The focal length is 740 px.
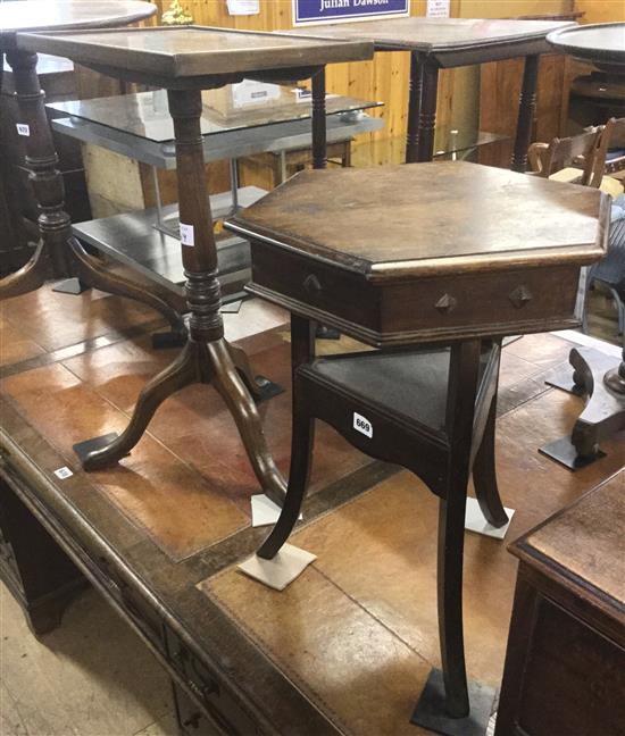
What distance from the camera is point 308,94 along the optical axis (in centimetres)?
236

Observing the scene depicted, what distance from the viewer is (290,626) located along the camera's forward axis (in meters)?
1.24

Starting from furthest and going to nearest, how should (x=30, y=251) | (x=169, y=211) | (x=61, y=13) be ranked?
(x=30, y=251), (x=169, y=211), (x=61, y=13)

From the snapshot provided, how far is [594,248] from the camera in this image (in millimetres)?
878

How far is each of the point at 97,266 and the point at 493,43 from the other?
1278 millimetres

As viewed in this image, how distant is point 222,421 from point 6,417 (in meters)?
0.54

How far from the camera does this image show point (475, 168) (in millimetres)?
1216

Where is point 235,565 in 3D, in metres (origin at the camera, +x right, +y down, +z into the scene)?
(-0.14, 0.37, 1.38)

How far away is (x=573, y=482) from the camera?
160 cm

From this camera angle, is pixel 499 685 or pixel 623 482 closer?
pixel 623 482

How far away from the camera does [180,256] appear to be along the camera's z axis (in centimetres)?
219

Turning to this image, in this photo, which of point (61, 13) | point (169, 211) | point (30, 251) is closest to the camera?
point (61, 13)

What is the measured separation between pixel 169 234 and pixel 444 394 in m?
1.47

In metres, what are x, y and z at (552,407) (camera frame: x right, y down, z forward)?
(0.61, 0.10, 1.87)

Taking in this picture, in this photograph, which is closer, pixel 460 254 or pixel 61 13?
pixel 460 254

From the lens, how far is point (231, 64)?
1.26 meters

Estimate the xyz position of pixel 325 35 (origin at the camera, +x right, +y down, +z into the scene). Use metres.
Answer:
(0.03, -0.78, 1.75)

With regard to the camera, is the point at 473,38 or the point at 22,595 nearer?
the point at 473,38

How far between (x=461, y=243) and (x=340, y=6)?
3.66 metres

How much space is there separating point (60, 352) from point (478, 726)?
62.8 inches

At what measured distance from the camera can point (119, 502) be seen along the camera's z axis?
155cm

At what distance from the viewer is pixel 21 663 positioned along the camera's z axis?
201cm

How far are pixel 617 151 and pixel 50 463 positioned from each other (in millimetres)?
3951
